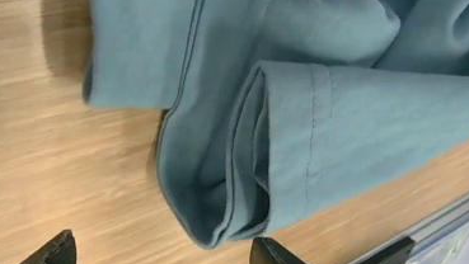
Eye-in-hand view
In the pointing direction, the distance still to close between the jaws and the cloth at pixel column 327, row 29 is 6.0 cm.
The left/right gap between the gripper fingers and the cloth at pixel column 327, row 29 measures 5.3 cm right.
